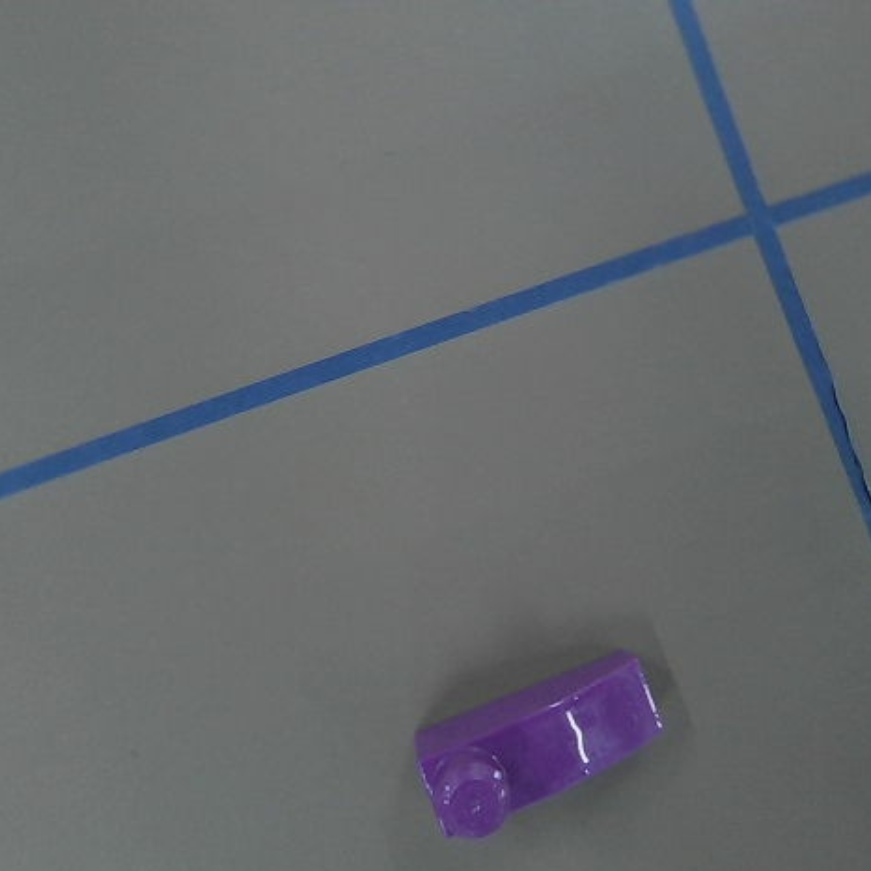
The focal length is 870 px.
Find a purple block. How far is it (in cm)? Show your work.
Pixel: (528, 745)
Opposite edges: (427, 793), (654, 701)
Apparent span = sqrt((654 - 427)^2 + (793 - 701)^2) = 245 px
Real span: about 8.7 cm
Distance from the camera = focal length * real span / apparent span = 870 * 8.7 / 245 = 30.9 cm
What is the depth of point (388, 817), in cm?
33.9
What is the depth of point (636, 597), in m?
0.342
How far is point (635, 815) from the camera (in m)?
0.338
